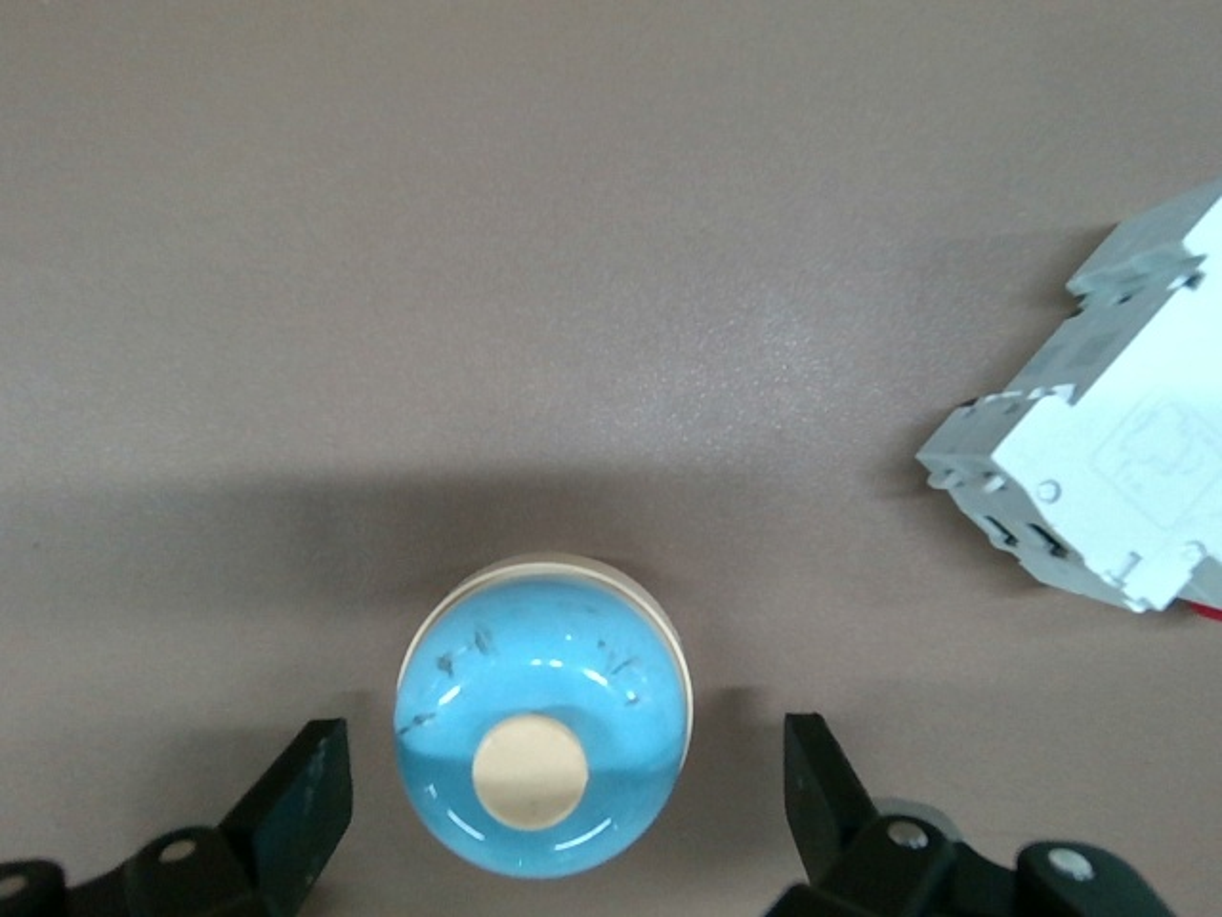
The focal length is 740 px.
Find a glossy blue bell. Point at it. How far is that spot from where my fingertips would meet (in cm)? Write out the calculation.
Where the fingertips would meet: at (566, 730), depth: about 16.4 cm
Glossy blue bell: at (541, 740), depth: about 12.6 cm
Forward = object depth - fingertip depth = 12.6 - 16.4 = -3.8 cm
Right of the fingertips: about -0.2 cm
Down from the fingertips: about -1.2 cm
Straight-line distance = sqrt(forward^2 + right^2 + down^2) = sqrt((-3.8)^2 + (-0.2)^2 + (-1.2)^2) = 4.0 cm
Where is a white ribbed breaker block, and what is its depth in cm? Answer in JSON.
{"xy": [1098, 478], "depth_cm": 13.3}
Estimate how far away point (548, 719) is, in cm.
12.7
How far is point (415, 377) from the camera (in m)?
0.166
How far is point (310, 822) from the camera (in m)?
0.130
